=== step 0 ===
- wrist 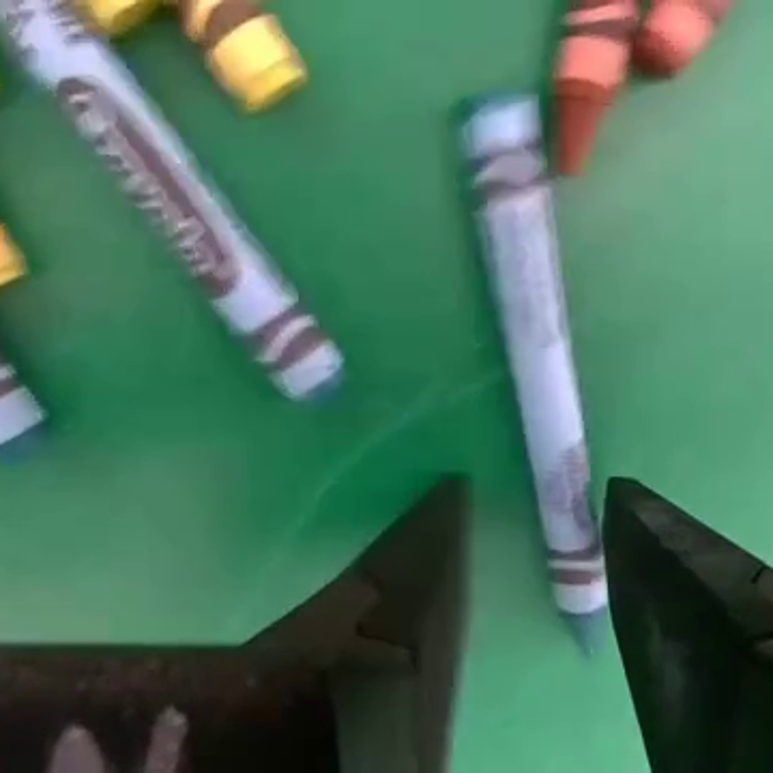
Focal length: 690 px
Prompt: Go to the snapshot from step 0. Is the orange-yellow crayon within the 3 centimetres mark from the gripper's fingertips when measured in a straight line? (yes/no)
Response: No.

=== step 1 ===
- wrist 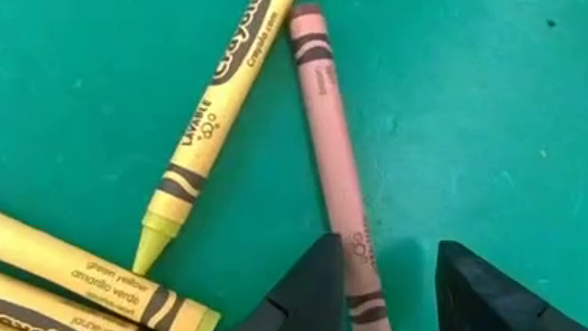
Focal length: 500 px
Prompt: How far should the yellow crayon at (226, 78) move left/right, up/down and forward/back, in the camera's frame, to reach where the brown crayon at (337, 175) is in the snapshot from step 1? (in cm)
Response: 2.5 centimetres right, 2.2 centimetres down, 0.4 centimetres forward.

